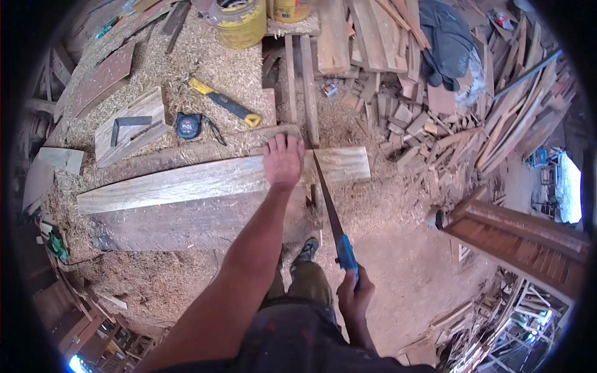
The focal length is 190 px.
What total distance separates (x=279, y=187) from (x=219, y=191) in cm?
19.4

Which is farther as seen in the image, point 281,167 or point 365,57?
point 365,57

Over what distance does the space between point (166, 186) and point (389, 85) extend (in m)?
1.25

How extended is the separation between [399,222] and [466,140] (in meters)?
0.84

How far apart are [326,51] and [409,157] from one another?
775 mm

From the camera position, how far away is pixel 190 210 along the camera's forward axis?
0.53m

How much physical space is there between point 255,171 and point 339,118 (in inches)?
28.07

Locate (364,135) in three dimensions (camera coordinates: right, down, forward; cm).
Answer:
(33.8, -31.1, 100.3)

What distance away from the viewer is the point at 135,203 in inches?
18.18

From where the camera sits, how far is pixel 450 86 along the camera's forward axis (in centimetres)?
59.4

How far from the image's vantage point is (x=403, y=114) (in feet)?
2.92

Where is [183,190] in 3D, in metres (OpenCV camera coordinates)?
(-0.360, -0.001, 0.490)

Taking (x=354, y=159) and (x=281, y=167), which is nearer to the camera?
(x=281, y=167)

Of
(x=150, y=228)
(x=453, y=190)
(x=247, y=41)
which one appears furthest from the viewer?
(x=453, y=190)

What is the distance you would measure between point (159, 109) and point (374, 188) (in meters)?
1.08

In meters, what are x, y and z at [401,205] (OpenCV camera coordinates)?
(0.672, 0.100, 1.192)

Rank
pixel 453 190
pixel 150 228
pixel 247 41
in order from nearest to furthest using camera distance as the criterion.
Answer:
pixel 247 41
pixel 150 228
pixel 453 190

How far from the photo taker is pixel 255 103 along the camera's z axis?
526 millimetres

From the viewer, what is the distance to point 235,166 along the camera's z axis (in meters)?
0.51

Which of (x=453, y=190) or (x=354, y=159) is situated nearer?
(x=354, y=159)

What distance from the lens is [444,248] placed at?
1516 millimetres

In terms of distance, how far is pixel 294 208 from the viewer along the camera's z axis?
582 mm

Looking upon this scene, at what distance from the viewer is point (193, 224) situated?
535mm
